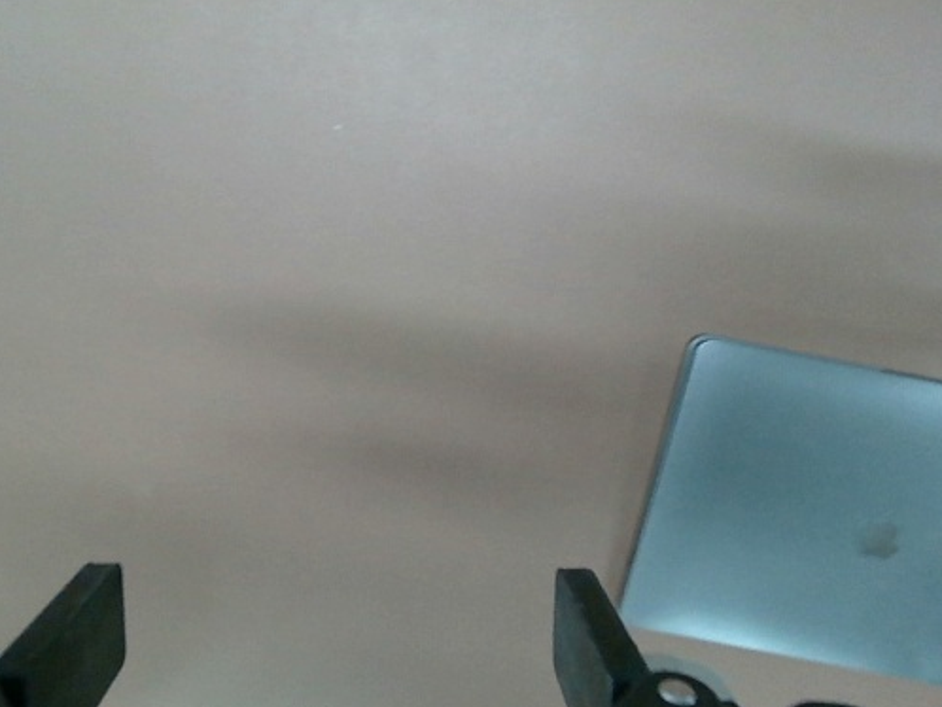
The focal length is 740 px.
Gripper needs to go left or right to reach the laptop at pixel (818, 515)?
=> Right.
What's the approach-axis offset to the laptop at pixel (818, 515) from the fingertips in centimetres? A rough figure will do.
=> ~32 cm.
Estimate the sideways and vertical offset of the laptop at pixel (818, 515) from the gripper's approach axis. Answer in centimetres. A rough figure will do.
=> 30 cm to the right, 11 cm down.
